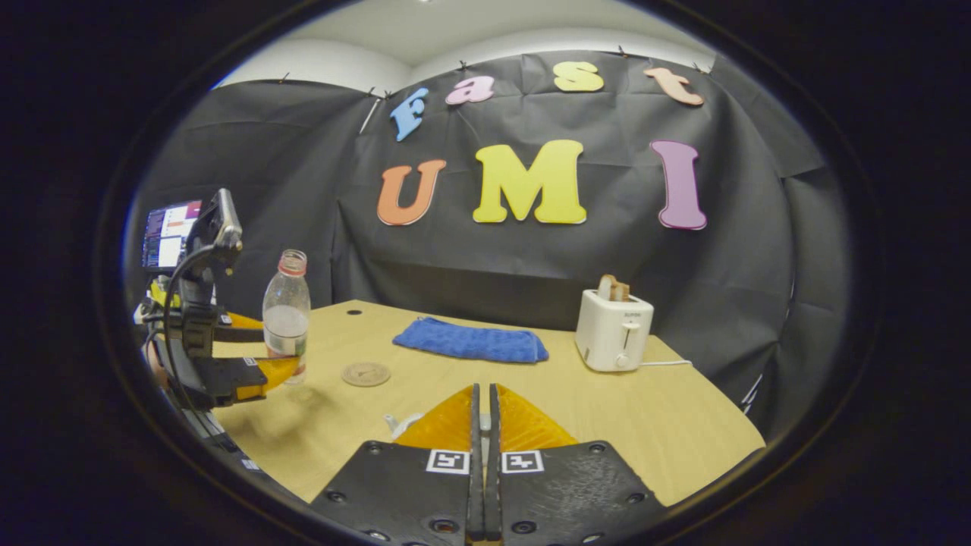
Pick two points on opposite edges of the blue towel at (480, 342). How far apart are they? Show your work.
True span ~ 35.8 cm
Edges: (403, 332), (547, 352)
Span in the image = sqrt((547 - 403)**2 + (352 - 332)**2) = 145 px
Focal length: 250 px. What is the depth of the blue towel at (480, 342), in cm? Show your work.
Depth = focal length * true span / span in the image = 250 * 35.8 / 145 = 61.7 cm
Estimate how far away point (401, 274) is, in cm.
101.0
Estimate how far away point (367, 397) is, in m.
0.333
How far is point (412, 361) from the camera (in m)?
0.491
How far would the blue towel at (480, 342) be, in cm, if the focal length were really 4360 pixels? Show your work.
Depth = focal length * true span / span in the image = 4360 * 35.8 / 145 = 1076.5 cm
